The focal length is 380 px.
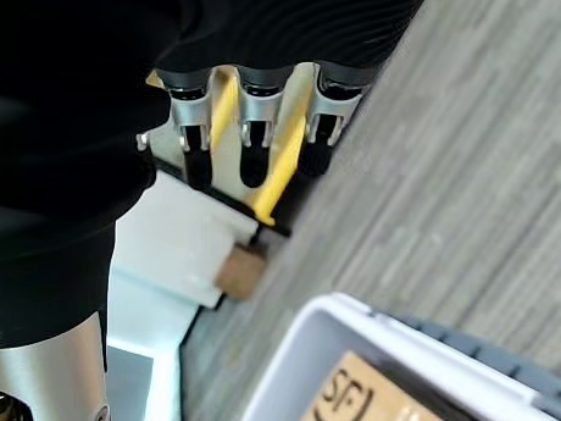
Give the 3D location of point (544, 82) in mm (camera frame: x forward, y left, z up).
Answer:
(860, -519, 249)

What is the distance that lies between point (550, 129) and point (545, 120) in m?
0.029

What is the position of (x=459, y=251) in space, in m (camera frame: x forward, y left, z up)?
(0.840, -0.367, -0.090)

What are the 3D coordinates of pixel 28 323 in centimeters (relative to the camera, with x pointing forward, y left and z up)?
(6.0, 4.3, -1.9)

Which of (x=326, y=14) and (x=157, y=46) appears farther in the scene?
(x=326, y=14)

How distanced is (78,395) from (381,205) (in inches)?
44.22

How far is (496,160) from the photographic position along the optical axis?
0.868 metres

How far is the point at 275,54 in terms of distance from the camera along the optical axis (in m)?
0.090

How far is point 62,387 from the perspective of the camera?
69 millimetres

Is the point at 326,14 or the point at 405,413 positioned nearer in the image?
the point at 326,14

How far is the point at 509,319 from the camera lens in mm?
686

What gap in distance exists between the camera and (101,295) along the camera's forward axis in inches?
2.73

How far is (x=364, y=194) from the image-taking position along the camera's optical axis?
1247mm

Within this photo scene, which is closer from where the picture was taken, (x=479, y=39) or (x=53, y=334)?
(x=53, y=334)

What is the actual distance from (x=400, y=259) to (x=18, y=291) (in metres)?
0.983

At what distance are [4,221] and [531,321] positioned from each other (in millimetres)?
768

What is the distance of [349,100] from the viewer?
142mm

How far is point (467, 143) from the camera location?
964mm

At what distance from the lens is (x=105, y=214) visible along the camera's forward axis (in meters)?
0.058

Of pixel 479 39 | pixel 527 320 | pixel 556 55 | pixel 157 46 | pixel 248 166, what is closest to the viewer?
pixel 157 46

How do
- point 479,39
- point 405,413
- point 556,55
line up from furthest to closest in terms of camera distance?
point 479,39, point 556,55, point 405,413

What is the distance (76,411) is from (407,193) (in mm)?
1068

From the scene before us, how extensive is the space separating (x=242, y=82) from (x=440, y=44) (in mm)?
1284
